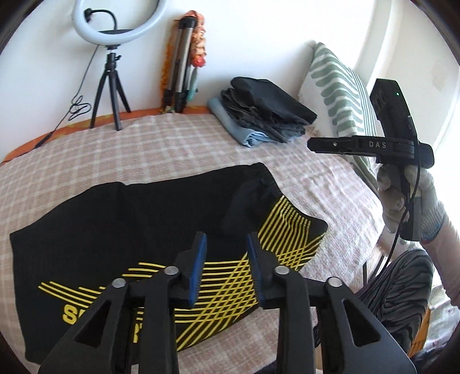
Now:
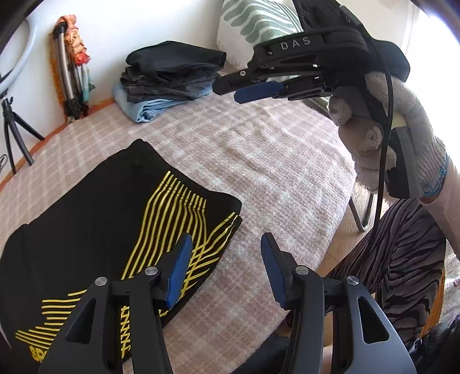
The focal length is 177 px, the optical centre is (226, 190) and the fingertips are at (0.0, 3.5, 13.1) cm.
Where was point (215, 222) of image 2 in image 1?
[312, 236]
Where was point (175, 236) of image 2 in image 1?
[285, 239]
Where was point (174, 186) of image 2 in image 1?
[287, 206]
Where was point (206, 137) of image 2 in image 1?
[295, 178]
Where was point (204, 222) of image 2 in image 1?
[306, 234]
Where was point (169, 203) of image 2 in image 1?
[284, 216]
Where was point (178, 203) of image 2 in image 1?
[289, 218]
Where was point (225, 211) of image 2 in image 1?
[321, 230]
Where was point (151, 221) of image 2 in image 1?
[270, 225]
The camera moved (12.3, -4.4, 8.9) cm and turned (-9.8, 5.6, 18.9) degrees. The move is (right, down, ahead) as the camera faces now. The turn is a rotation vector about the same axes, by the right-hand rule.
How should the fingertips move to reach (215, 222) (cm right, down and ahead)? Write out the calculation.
Match in image 1: (312, 236)
Lens distortion: too large to triangulate
Depth by eye ≈ 16.4 cm
Right of the camera = (x − centre x) × depth ÷ focal length = (215 − 226) × 16.4 ÷ 177 = -1.0 cm
Down from the camera = (y − centre y) × depth ÷ focal length = (222 − 190) × 16.4 ÷ 177 = 3.0 cm
From the fingertips = (right, down, depth) − fingertips = (-1.0, 3.0, 16.4) − (0.0, 3.5, 13.1) = (-1.0, -0.5, 3.3) cm
Would the fingertips close on that exact spot? no
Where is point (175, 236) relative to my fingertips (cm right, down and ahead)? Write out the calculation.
Match in image 1: (285, 239)
Lens distortion: too large to triangulate
Depth by eye ≈ 16.4 cm
Right of the camera ≈ -5.0 cm
Down from the camera ≈ 4.4 cm
From the fingertips = (right, down, depth) − fingertips = (-5.0, 4.4, 16.4) − (0.0, 3.5, 13.1) = (-5.0, 0.9, 3.3) cm
Would the fingertips close on that exact spot? no
